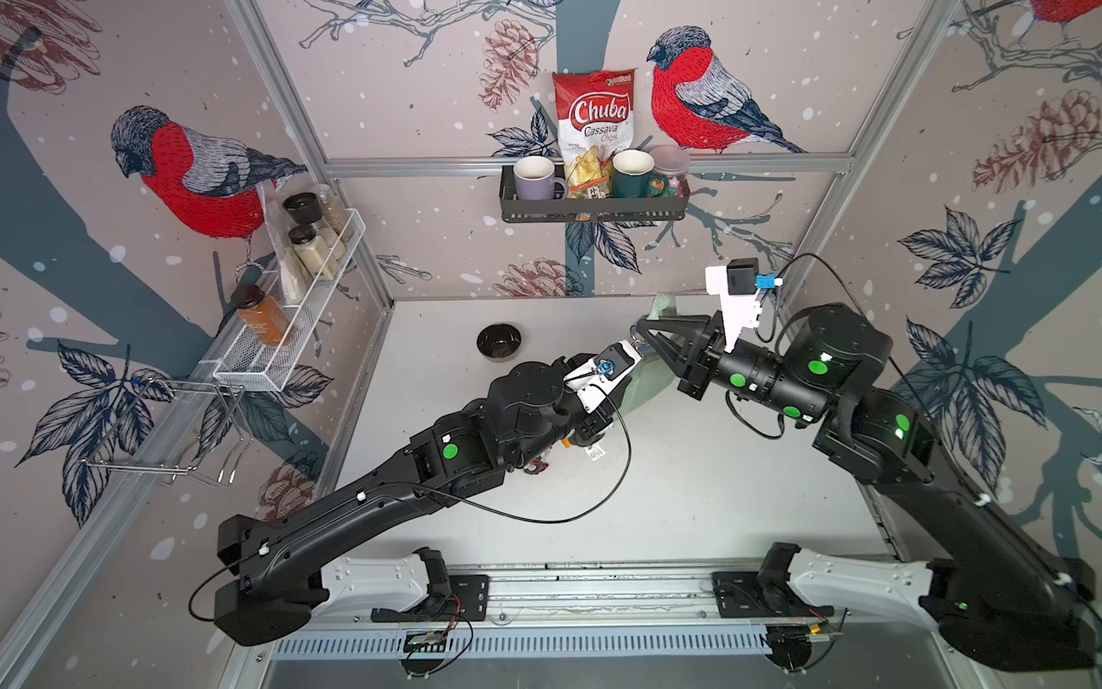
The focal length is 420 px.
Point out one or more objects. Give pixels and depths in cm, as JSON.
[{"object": "Chuba cassava chips bag", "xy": [591, 130], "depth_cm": 80.8}, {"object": "black lid spice jar", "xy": [302, 208], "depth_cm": 78.1}, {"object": "white spice jar", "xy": [304, 239], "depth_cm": 76.0}, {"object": "green mug", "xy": [633, 175], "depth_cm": 81.2}, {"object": "orange spice jar", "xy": [259, 312], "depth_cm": 66.3}, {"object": "brown spice jar", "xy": [335, 210], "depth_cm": 86.1}]
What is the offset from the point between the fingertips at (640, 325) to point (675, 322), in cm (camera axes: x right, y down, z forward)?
3.5, -0.2, -2.8
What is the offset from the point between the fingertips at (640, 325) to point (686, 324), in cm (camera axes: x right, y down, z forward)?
4.5, 0.0, -3.7
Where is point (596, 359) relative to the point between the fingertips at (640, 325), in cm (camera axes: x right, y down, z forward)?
-5.6, 3.8, -4.3
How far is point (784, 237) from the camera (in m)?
1.166
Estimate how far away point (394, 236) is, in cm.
112.8
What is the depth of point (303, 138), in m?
0.870
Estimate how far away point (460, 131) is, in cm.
92.0
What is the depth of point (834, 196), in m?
1.004
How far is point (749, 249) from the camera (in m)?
1.193
